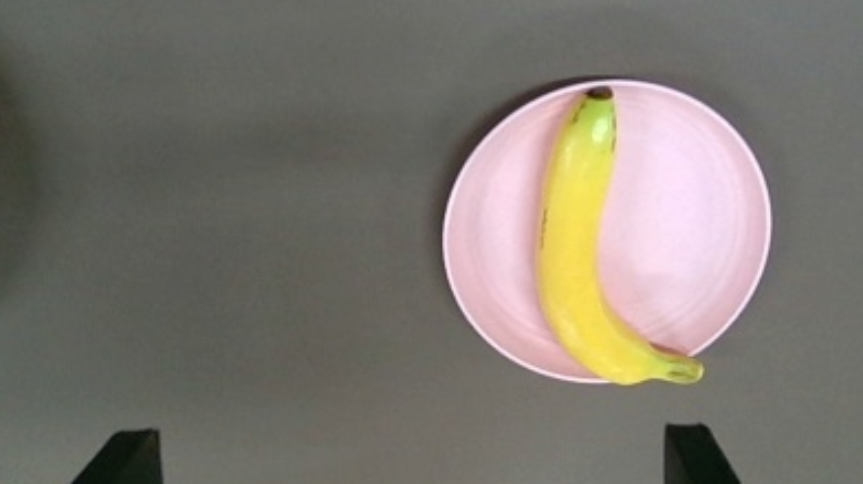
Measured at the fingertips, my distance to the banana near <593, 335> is 36.5 centimeters.
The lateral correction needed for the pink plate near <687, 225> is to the right.
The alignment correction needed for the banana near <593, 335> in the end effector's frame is 8.8 centimeters right and 10.3 centimeters down.
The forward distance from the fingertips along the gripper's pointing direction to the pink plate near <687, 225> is 35.8 centimeters.
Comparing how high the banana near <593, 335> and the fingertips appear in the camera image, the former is higher.
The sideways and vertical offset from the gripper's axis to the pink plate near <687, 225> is 14.9 centimeters right and 4.0 centimeters down.
